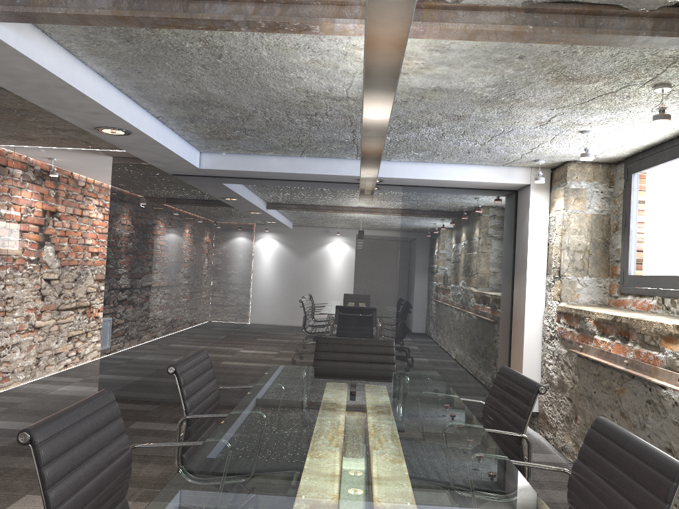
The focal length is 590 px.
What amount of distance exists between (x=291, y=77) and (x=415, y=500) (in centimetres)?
206

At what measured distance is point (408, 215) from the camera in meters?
5.13

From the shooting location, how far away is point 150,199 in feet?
17.2

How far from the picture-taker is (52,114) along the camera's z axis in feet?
12.5

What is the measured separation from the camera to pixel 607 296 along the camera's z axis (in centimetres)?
435

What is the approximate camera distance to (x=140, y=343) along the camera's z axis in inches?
205

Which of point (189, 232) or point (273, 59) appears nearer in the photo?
point (273, 59)

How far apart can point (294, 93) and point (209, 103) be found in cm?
57

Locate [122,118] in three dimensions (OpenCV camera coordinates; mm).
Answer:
(-1198, -748, 3245)

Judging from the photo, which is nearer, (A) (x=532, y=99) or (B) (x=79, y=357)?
(A) (x=532, y=99)

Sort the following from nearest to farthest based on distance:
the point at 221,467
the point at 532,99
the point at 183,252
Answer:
the point at 221,467, the point at 532,99, the point at 183,252

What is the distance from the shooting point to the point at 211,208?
5.21 meters

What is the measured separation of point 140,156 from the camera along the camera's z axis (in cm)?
440

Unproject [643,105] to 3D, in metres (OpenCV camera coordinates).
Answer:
(1.53, -0.75, 2.96)

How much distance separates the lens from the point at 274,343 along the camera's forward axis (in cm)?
516

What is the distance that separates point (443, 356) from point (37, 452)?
409 centimetres

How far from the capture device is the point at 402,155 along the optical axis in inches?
178

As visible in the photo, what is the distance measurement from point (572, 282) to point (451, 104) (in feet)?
6.50

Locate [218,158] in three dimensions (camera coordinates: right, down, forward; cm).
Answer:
(-99, -78, 481)

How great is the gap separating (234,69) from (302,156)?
2058 millimetres

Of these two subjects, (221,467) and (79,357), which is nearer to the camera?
(221,467)

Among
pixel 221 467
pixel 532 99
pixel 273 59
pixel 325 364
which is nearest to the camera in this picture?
pixel 221 467

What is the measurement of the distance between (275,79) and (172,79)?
1.73ft
